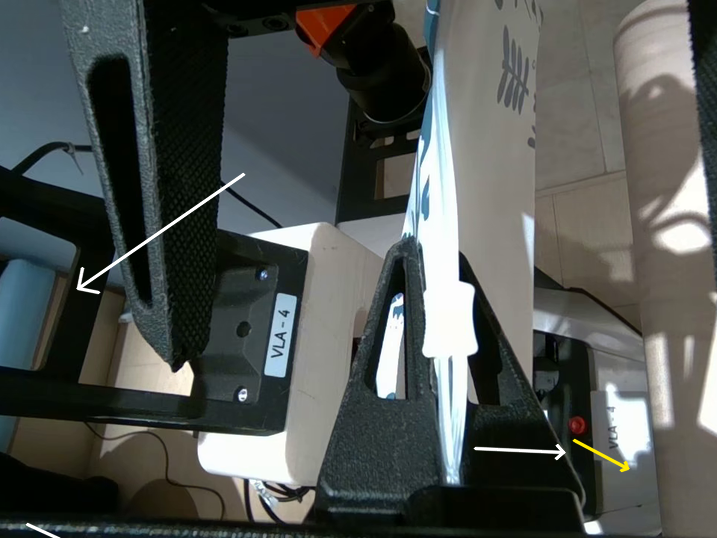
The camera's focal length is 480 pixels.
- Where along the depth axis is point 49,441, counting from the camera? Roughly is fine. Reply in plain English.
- The estimated depth of point 49,441 from the camera is 1581 millimetres.
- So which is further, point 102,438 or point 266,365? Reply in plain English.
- As for point 102,438 and point 266,365, the farther away is point 102,438.
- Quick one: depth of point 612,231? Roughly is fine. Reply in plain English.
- From the viewpoint of this photo, point 612,231 is 942 millimetres away.
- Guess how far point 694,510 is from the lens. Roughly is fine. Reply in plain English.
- In this image, the depth of point 694,510 is roughly 235 millimetres.
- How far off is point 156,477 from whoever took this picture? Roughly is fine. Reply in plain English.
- Point 156,477 is at a depth of 1511 millimetres.
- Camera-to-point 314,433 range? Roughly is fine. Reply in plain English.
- The z-distance from the camera to point 314,433 is 241 millimetres.
